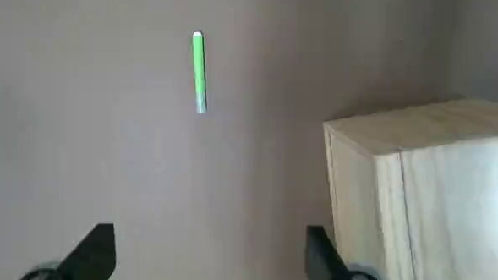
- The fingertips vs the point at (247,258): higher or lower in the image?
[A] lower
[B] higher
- B
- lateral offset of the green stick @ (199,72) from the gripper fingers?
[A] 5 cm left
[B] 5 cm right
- A
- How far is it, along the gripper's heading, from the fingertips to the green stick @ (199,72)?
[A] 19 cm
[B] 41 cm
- B
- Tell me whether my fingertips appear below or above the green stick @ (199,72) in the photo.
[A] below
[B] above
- A
